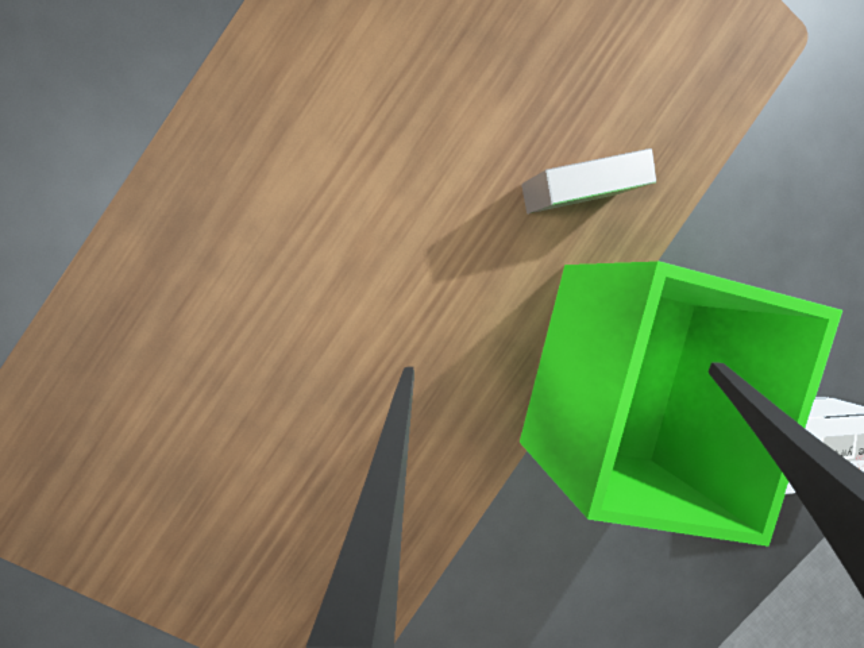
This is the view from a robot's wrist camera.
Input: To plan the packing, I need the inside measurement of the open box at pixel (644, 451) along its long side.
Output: ~114 mm
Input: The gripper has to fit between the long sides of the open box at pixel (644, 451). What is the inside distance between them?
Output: ~92 mm
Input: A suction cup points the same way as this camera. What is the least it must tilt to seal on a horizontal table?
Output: ~11 deg
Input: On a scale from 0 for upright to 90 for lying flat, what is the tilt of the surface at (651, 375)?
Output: ~90 deg
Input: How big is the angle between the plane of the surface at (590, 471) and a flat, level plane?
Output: ~90 deg
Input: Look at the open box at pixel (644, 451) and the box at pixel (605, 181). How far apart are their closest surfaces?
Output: ~38 mm
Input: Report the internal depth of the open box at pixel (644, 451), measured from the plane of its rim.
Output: ~89 mm
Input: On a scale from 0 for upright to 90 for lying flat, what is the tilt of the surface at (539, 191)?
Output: ~0 deg
